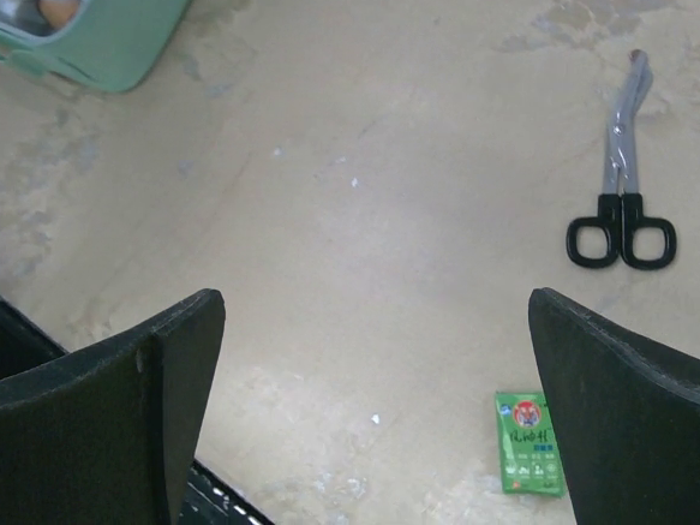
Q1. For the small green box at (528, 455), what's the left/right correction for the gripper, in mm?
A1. 86 mm to the right

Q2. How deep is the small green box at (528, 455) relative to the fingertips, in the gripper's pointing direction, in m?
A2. 0.009 m

